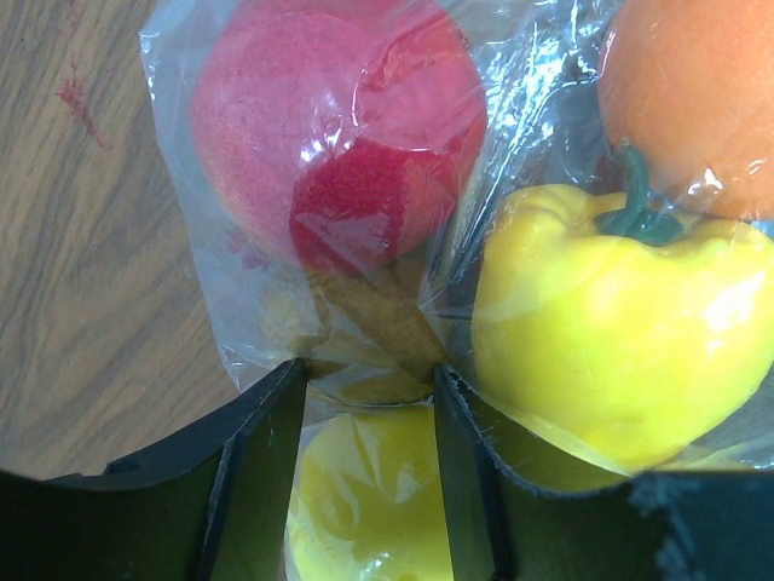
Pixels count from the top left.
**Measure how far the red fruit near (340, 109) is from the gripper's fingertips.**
7.8cm

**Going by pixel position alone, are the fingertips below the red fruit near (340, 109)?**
Yes

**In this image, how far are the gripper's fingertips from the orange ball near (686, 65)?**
11.5cm

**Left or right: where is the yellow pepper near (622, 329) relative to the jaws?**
Right

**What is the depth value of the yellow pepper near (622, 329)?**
10.9cm

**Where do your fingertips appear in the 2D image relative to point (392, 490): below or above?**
Above

